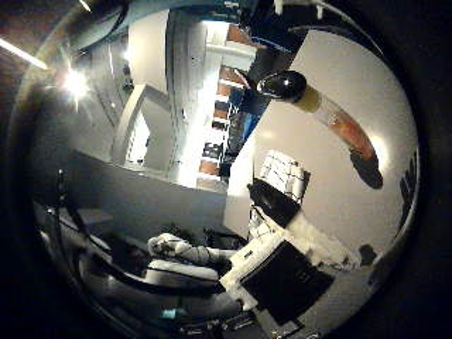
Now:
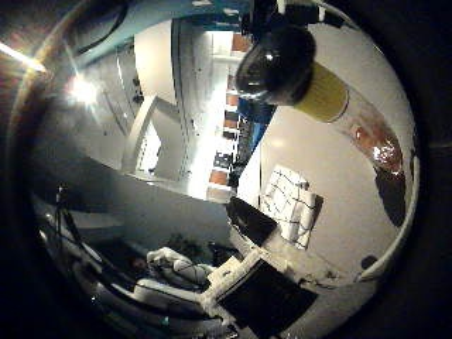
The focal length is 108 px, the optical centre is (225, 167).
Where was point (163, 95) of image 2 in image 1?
[153, 83]
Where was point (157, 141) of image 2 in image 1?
[146, 131]
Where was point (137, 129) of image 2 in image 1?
[126, 119]
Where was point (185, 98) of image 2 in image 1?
[177, 87]
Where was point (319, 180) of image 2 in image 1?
[306, 159]
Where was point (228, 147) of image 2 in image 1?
[217, 137]
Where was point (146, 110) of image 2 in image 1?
[136, 99]
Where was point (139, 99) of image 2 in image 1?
[128, 88]
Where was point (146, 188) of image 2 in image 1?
[135, 179]
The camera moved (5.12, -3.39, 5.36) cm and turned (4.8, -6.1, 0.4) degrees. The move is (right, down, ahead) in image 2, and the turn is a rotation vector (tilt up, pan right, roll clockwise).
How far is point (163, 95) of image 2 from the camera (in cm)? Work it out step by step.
In image 1: (153, 83)
Lens distortion: too large to triangulate
Depth by eye ~ 283.5 cm
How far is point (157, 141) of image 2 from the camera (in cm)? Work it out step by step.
In image 1: (146, 131)
Lens distortion: too large to triangulate
Depth by eye ~ 426.9 cm
